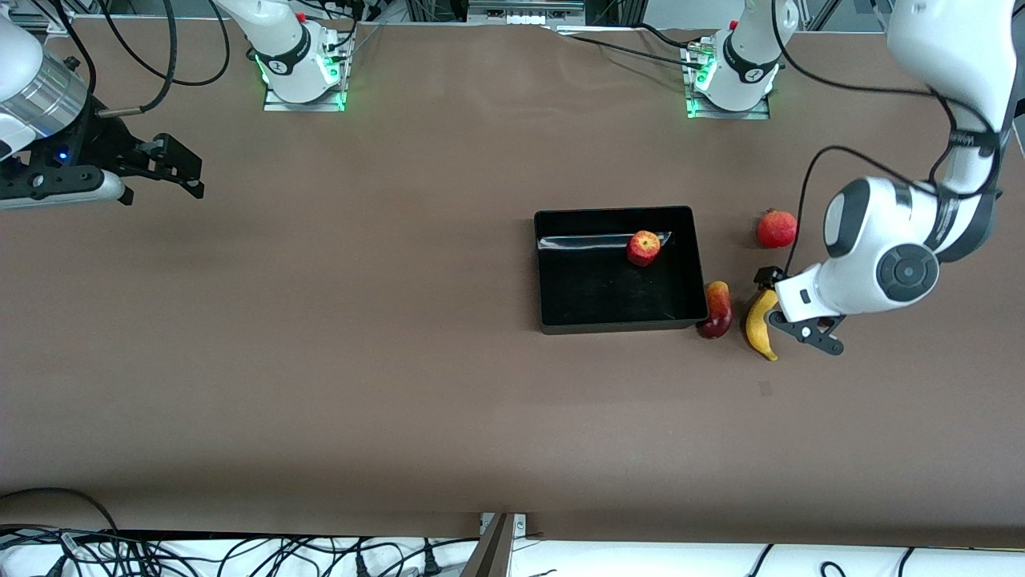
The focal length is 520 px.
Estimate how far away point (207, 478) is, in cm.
99.1
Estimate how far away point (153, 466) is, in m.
0.997
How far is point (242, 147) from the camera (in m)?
1.226
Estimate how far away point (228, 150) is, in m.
1.226
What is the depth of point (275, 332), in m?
1.083
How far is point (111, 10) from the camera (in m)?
1.351
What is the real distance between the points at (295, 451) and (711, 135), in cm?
113.8
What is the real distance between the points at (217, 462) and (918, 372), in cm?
139.6
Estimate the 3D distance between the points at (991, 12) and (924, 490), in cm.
83.9
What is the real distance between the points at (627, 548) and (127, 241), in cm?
122.3
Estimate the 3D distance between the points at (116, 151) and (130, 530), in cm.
77.3
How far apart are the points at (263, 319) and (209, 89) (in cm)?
62.8
